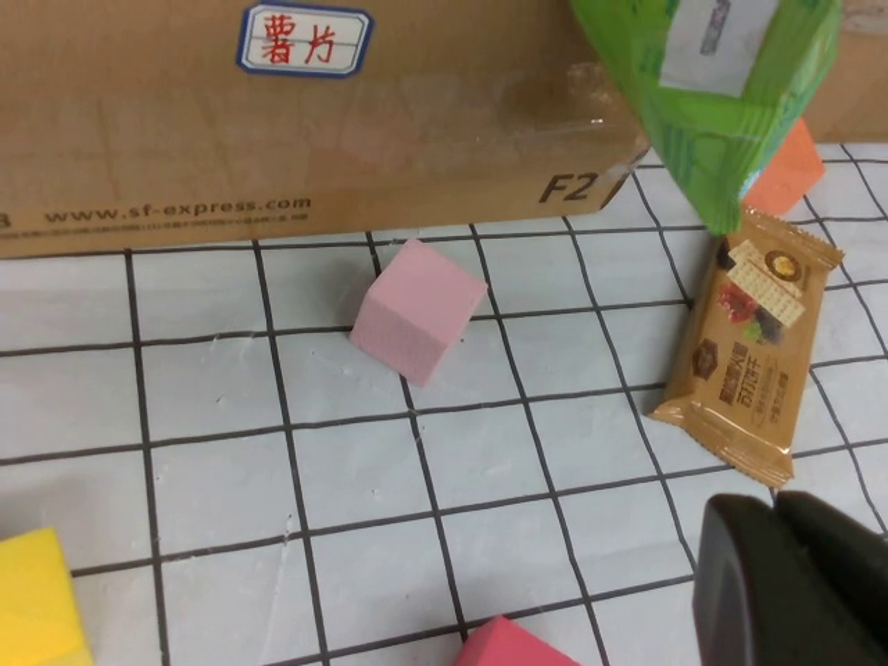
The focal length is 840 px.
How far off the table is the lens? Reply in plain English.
The camera is 11.4 inches above the table.
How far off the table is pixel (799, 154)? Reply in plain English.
Pixel (799, 154) is 1.4 inches above the table.
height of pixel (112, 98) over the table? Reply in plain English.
Relative to the table, the height of pixel (112, 98) is 3.5 inches.
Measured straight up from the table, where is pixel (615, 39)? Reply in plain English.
Relative to the table, the height of pixel (615, 39) is 6.1 inches.
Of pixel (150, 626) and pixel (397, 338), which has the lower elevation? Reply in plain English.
The one that's lower is pixel (150, 626).
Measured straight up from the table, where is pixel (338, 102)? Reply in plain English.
Relative to the table, the height of pixel (338, 102) is 3.4 inches.
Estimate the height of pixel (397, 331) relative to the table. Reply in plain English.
Relative to the table, the height of pixel (397, 331) is 1.0 inches.
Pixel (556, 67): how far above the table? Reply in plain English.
Relative to the table, the height of pixel (556, 67) is 4.0 inches.
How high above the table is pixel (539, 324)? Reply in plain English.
Pixel (539, 324) is 0.0 inches above the table.
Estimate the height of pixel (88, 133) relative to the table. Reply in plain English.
Measured up from the table, pixel (88, 133) is at 2.9 inches.
